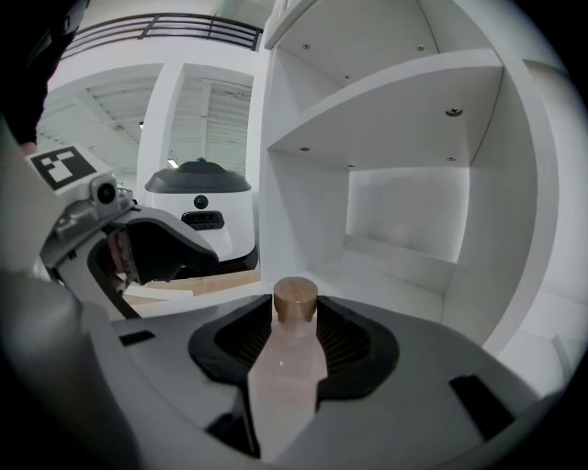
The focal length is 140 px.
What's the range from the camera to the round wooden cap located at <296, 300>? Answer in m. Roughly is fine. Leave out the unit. 0.09
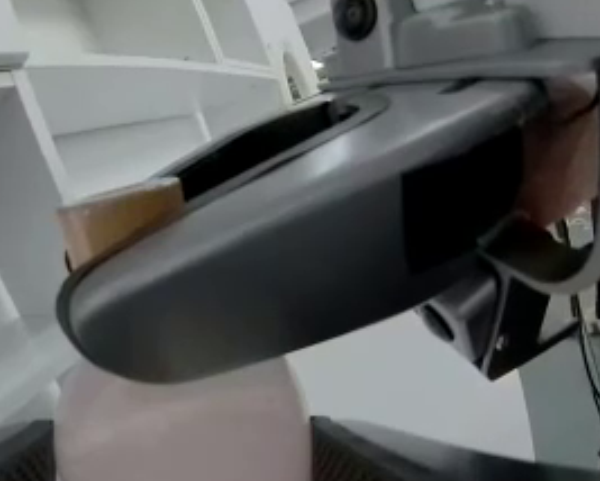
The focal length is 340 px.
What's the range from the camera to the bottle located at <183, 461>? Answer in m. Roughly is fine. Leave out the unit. 0.05
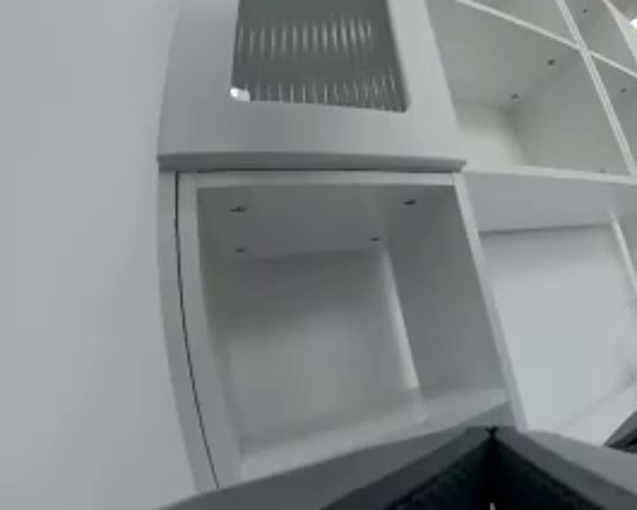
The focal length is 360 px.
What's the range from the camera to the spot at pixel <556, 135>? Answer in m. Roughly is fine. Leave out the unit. 0.65
